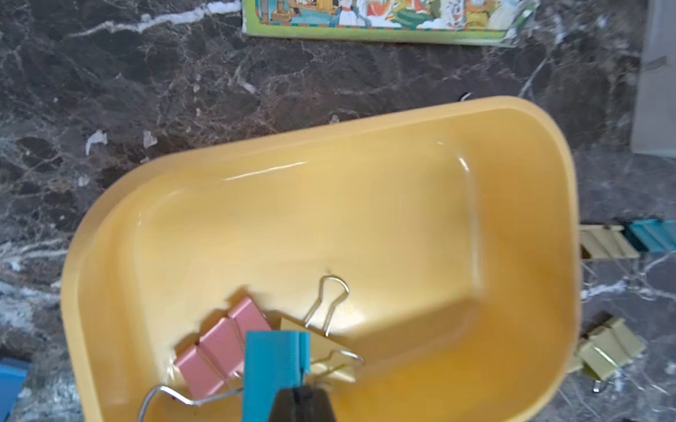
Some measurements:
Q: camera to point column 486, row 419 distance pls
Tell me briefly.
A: About 22.5 centimeters from the camera.
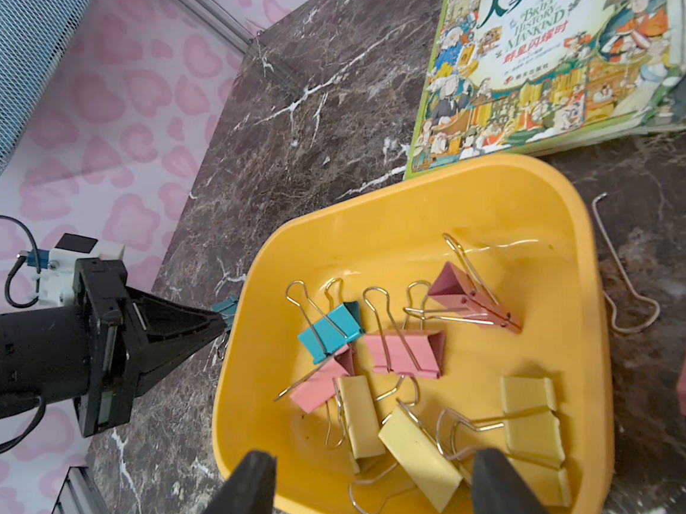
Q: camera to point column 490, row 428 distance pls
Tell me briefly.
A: About 20.8 centimeters from the camera.
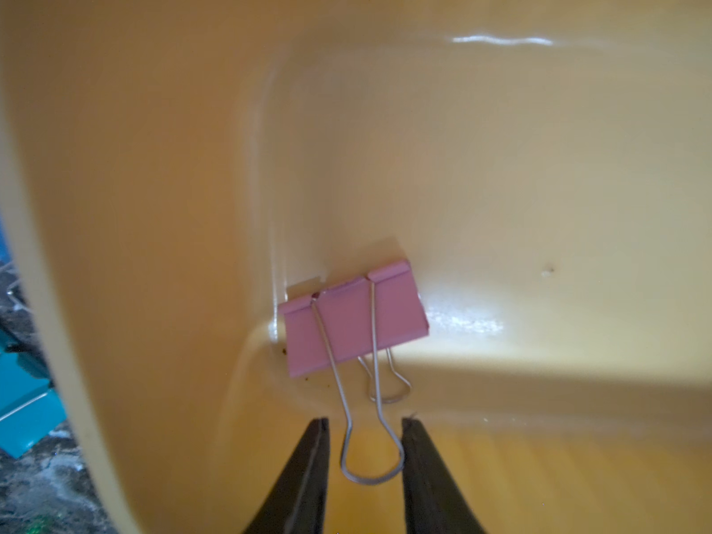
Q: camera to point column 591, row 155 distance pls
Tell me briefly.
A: About 9.4 centimeters from the camera.
